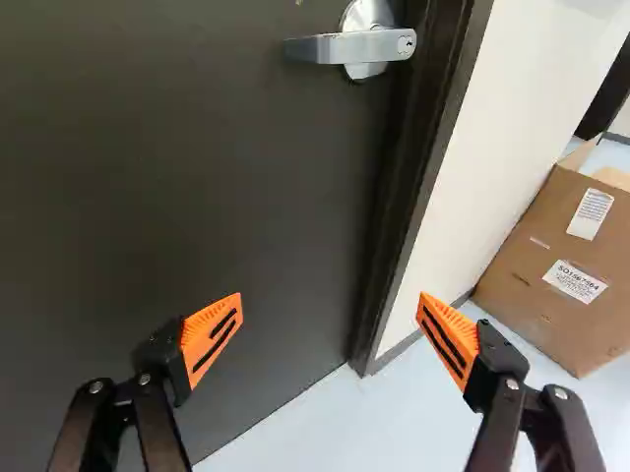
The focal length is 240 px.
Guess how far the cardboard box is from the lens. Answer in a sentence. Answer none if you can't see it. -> I'd estimate 34.3 in.
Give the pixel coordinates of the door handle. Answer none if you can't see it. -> x=335, y=49
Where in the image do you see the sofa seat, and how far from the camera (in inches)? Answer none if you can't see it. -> none
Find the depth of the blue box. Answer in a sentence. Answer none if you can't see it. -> none
